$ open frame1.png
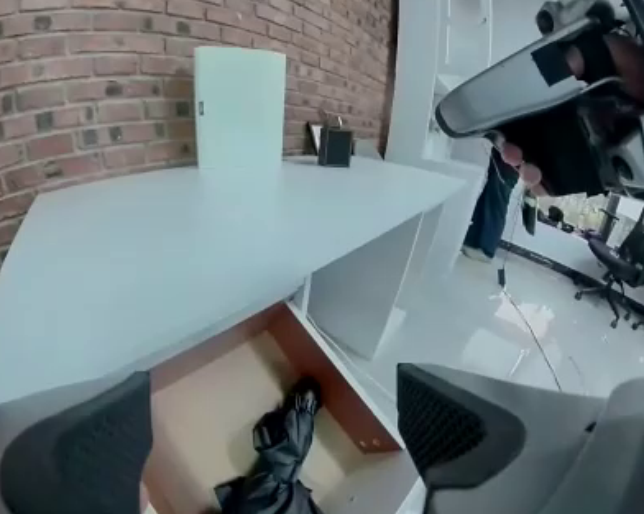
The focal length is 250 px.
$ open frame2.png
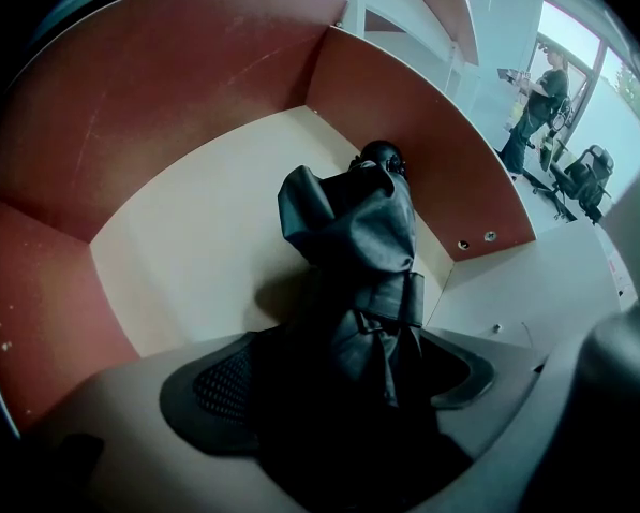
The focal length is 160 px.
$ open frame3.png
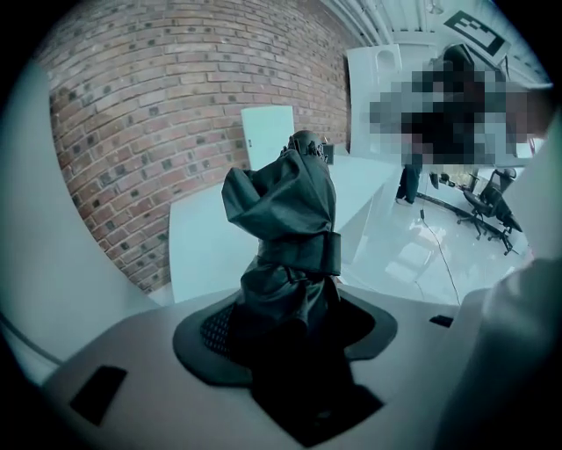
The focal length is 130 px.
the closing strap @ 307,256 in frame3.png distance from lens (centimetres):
9
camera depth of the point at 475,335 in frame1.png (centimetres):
129
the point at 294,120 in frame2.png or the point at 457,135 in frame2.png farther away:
point at 294,120 in frame2.png
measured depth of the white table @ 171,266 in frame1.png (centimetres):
20
